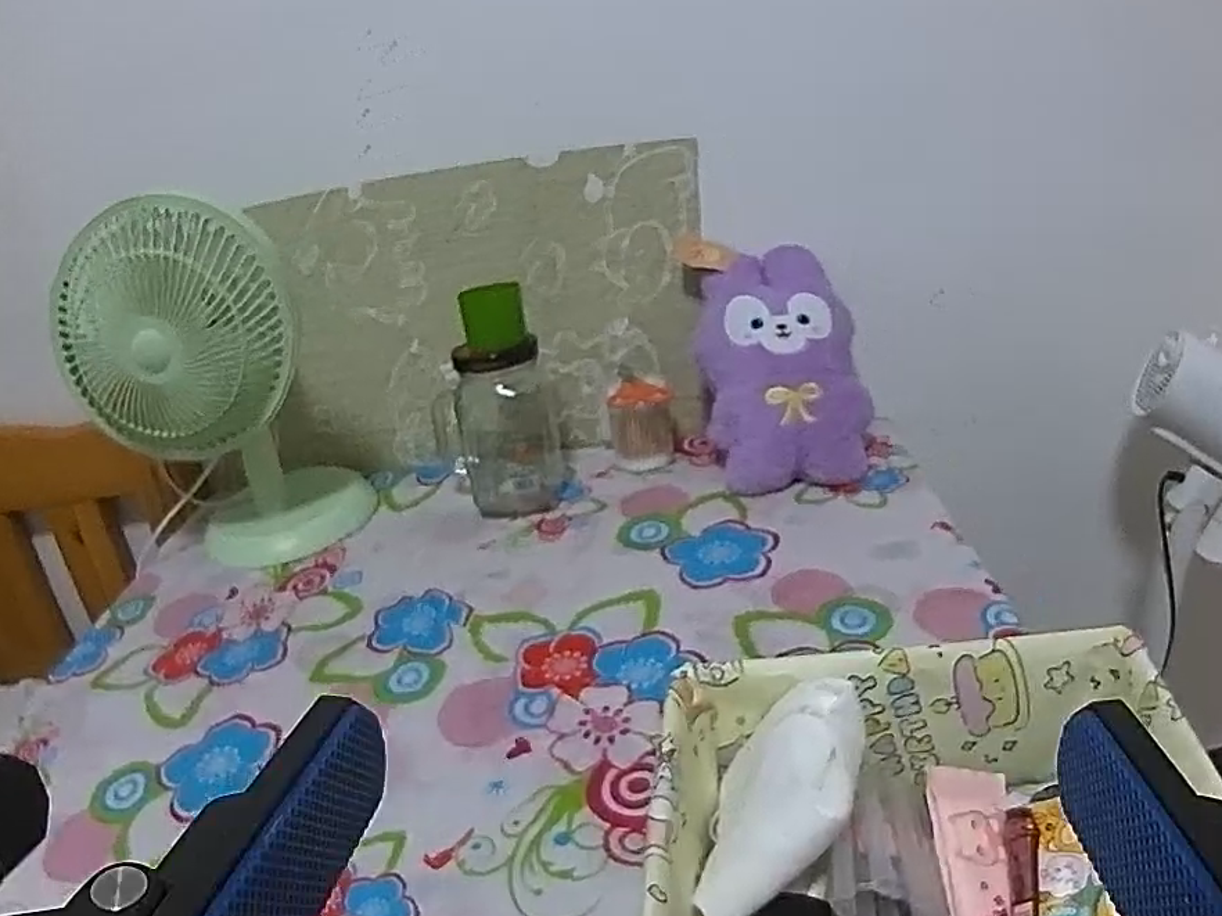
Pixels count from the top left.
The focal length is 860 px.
If the white soft pouch seen at (791, 785) were moved to exactly where the purple plush rabbit seen at (791, 409) is, would it look bigger in the photo?
no
If you crop this photo a little at a time from the bottom edge, which of the white soft pouch seen at (791, 785) or the purple plush rabbit seen at (791, 409) gets cut off first?
the white soft pouch
If the robot collected items in top-down order as shown in the photo, which of the purple plush rabbit seen at (791, 409) or the white soft pouch seen at (791, 785) would be collected earlier?
the purple plush rabbit
A gripper starting at the camera moves straight at a fixed speed. Which of the white soft pouch seen at (791, 785) or the purple plush rabbit seen at (791, 409) takes more time to reach?
the purple plush rabbit
